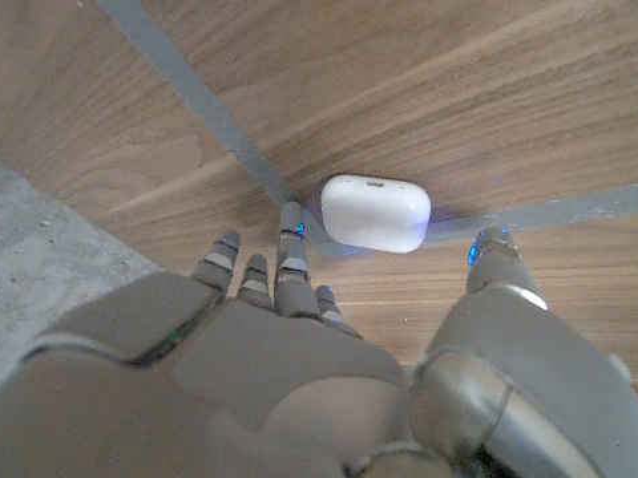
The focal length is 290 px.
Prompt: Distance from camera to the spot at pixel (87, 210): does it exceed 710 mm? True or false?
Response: False

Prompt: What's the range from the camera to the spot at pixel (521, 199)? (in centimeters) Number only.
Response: 14.4

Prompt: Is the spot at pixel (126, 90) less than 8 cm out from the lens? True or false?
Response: False

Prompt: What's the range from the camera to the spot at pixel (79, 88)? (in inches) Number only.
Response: 6.8

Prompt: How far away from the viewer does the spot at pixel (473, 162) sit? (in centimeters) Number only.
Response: 13.7

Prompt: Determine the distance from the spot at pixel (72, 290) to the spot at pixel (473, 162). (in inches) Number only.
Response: 13.6

